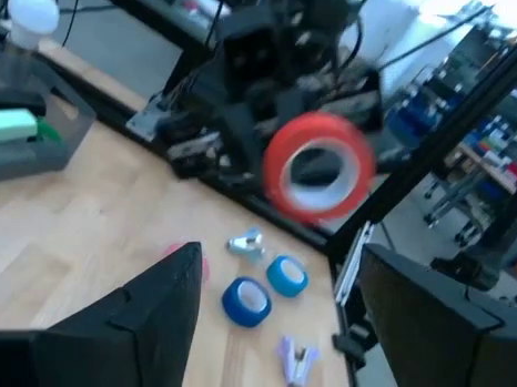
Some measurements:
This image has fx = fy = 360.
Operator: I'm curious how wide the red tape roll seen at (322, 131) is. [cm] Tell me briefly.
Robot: Close to 6.4 centimetres.
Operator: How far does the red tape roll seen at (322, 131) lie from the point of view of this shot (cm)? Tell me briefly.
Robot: Estimated at 19.7 centimetres.
